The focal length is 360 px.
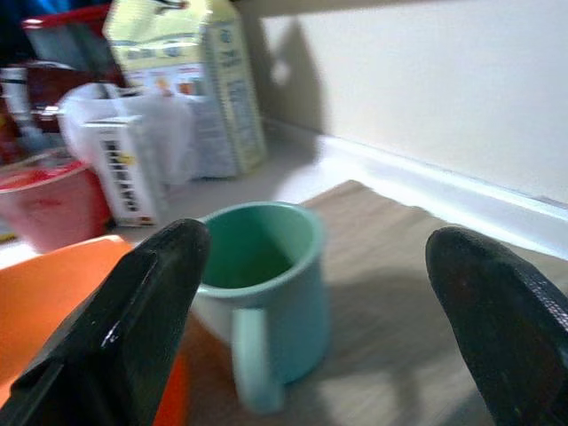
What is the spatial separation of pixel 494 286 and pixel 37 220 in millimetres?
383

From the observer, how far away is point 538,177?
25.8 centimetres

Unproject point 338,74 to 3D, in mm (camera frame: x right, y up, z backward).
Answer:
(57, 147, -384)

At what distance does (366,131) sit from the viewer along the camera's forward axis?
1.262 ft

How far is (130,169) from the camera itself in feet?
1.108

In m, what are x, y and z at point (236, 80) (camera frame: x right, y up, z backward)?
(-0.056, 0.149, -0.407)

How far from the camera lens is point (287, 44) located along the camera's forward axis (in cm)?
43.2

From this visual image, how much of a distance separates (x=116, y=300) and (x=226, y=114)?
14.34 inches

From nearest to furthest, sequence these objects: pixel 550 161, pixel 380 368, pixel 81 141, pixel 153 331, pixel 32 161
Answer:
pixel 153 331 < pixel 380 368 < pixel 550 161 < pixel 81 141 < pixel 32 161

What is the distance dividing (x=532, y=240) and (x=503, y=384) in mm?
241

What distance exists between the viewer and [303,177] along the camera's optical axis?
0.423 meters

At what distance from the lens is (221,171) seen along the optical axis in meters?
0.436

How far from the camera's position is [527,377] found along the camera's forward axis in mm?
63

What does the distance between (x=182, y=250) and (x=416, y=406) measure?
0.163 metres

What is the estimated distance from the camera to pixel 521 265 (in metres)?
0.071

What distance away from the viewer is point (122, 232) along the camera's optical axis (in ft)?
1.247

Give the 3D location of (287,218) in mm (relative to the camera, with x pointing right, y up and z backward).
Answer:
(1, -4, -221)

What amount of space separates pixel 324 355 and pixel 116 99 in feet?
0.945

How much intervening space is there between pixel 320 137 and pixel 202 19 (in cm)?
18.5

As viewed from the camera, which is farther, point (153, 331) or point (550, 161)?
point (550, 161)

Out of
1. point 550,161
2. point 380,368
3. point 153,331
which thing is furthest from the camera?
point 550,161

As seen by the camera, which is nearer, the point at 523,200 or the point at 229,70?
the point at 523,200

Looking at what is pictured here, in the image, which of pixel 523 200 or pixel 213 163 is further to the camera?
pixel 213 163
